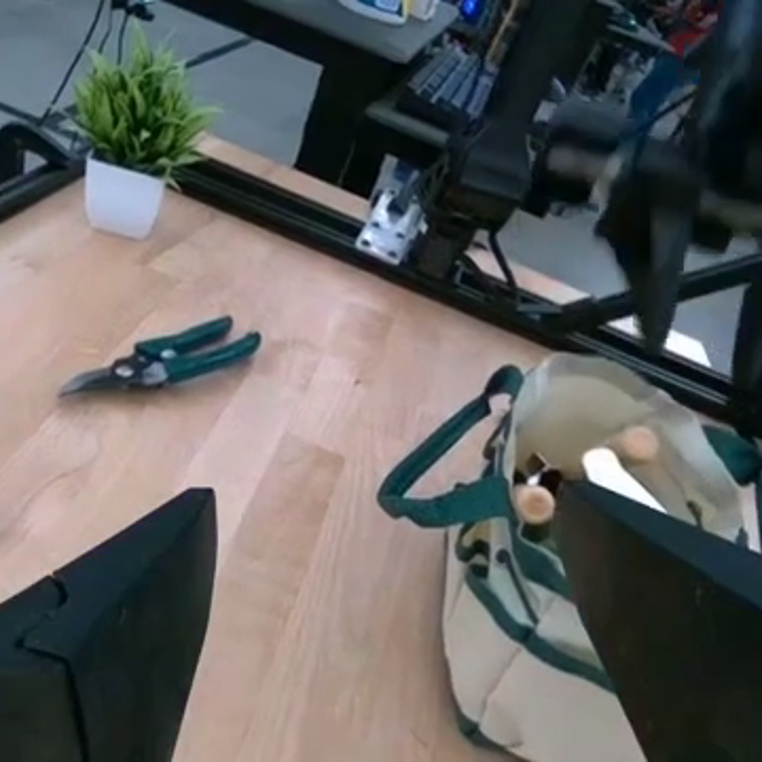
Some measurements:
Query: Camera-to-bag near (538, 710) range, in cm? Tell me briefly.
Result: Somewhere near 32.9 cm.
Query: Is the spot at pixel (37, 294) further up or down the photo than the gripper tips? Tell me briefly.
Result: The spot at pixel (37, 294) is further up in the photo.
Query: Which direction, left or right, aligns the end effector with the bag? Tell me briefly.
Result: Looks like right.
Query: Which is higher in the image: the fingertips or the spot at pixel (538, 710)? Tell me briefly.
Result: The fingertips are higher in the image.
